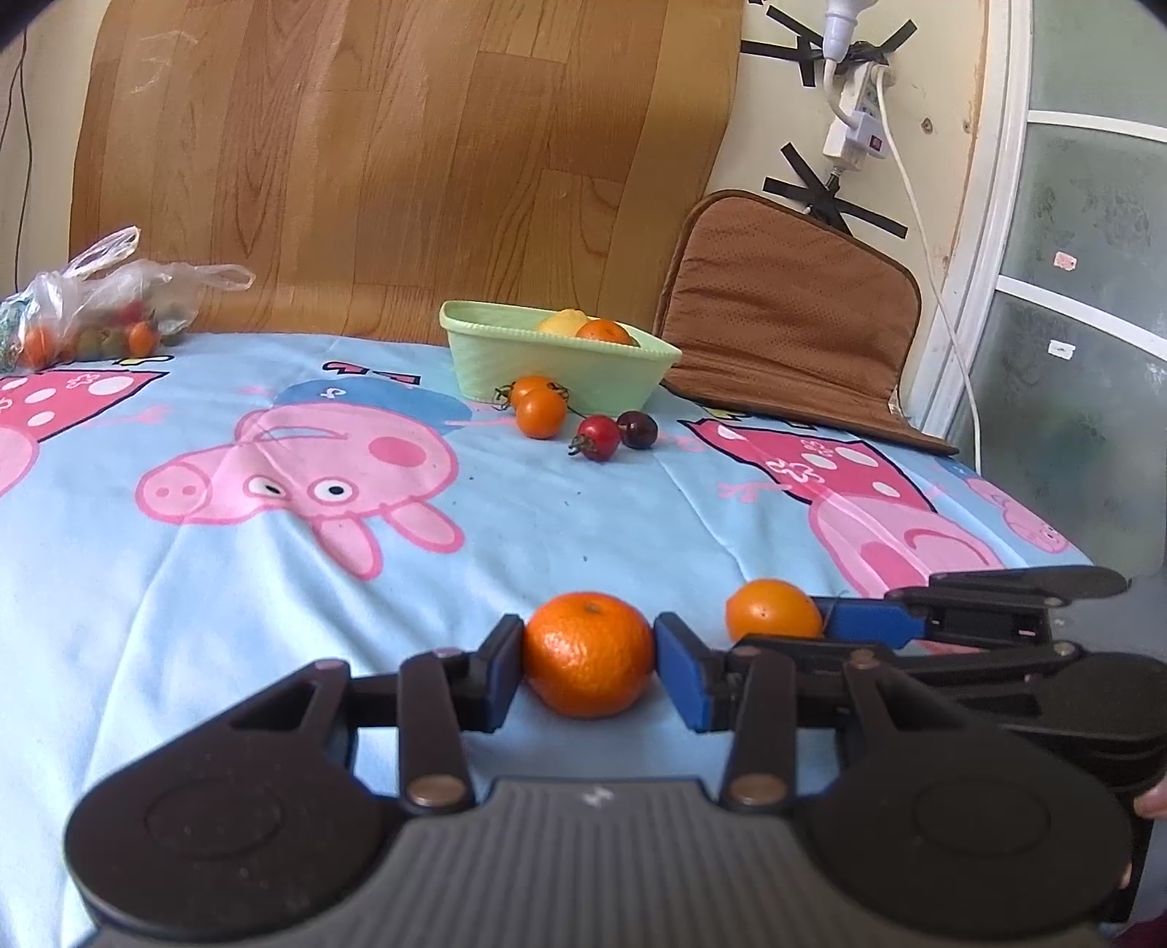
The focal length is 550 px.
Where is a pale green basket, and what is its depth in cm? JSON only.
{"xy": [496, 347], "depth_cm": 33.1}
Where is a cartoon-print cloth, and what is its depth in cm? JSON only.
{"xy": [225, 515], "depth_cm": 18.3}
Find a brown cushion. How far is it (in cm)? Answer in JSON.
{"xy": [792, 321], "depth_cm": 60.0}
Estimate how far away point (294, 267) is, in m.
0.469
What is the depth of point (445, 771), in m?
0.063
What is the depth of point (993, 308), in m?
0.574
